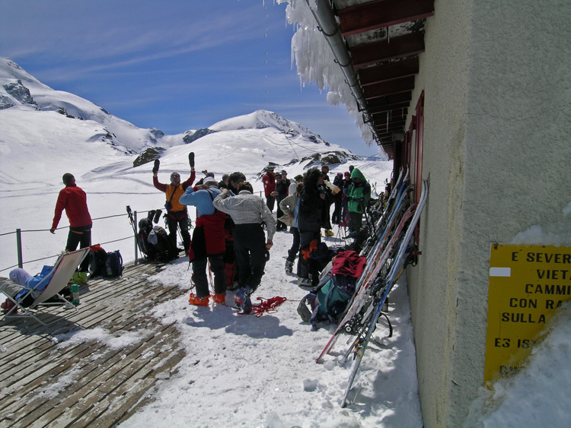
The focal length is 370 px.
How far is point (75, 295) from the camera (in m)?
4.92
